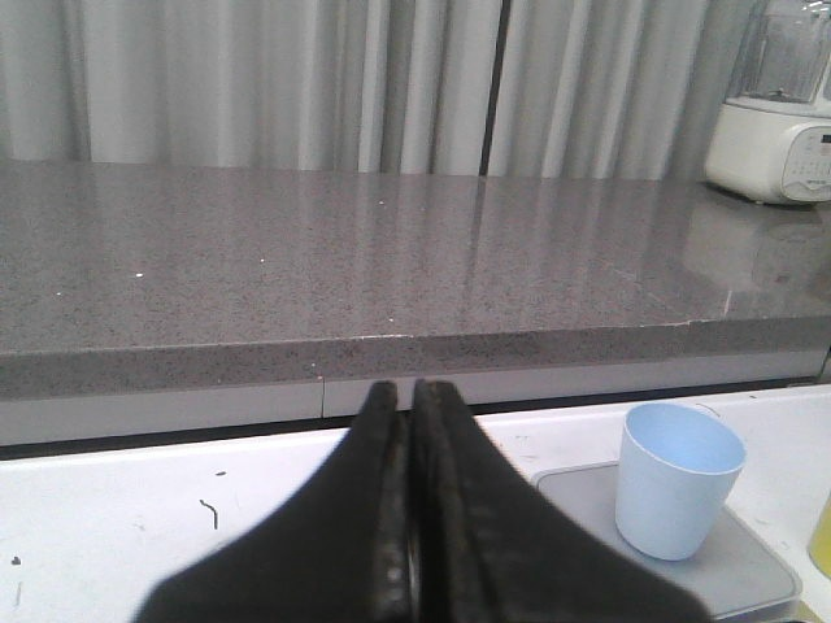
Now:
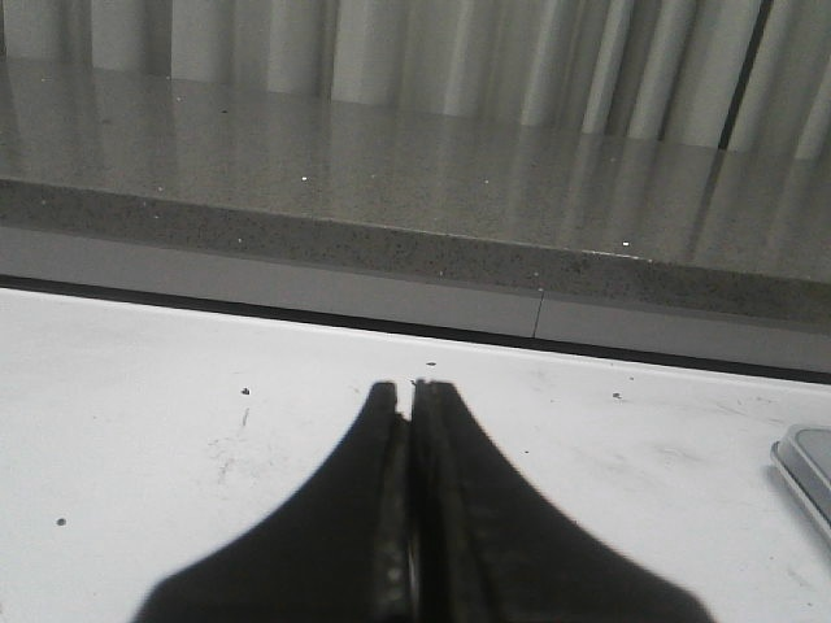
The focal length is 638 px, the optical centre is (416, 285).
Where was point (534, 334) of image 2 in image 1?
[322, 413]
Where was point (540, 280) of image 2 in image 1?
[318, 369]
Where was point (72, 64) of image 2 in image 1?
out of view
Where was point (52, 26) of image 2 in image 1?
out of view
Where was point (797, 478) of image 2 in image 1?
hidden
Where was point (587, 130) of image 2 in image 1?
[363, 169]
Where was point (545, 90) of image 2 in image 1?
[317, 136]
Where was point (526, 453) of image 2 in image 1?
hidden
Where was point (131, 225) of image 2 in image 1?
out of view
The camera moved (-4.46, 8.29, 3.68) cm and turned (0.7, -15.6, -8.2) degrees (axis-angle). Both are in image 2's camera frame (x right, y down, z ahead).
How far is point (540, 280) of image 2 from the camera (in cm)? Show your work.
Match in image 1: (318, 369)
Lens distortion: small
Without the rotation = (318, 369) rotated by (-0.7, 15.6, 8.2) degrees = (481, 374)
Parallax in y = 374 - 280 = 94 px
Pixels from centre = 374 - 285 = 89 px
Depth = (focal length × move down - pixels from centre × move ahead) / parallax = (638 × 8.29 - 89 × 3.68) / 94 = (5289.02 - 327.52) / 94 = 4961.5 / 94 = 52.8 cm
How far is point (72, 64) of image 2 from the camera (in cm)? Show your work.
Match in image 1: out of view, so can't triangulate
Estimated depth ≈ 110.0 cm
